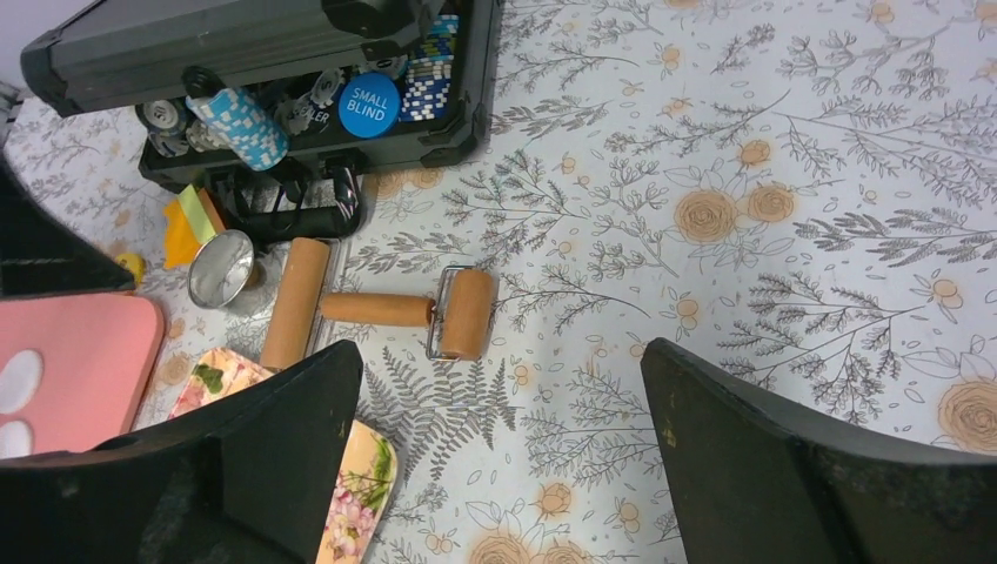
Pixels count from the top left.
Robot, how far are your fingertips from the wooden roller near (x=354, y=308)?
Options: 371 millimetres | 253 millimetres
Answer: 253 millimetres
